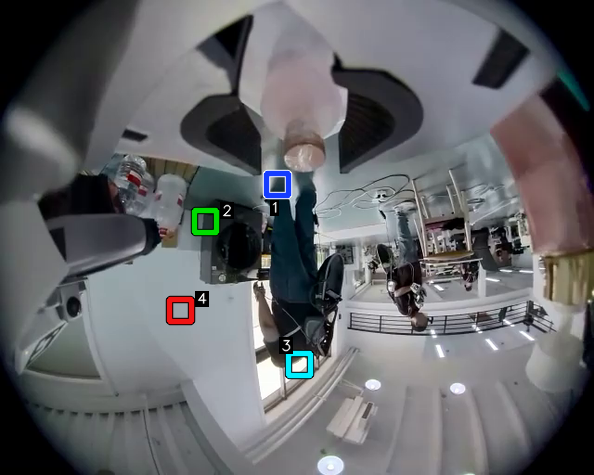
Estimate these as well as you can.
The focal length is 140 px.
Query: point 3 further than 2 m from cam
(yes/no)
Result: yes
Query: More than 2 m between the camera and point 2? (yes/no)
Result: no
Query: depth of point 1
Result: Roughly 1.15 m from the viewpoint.
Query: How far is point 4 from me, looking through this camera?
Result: That's 1.41 m.
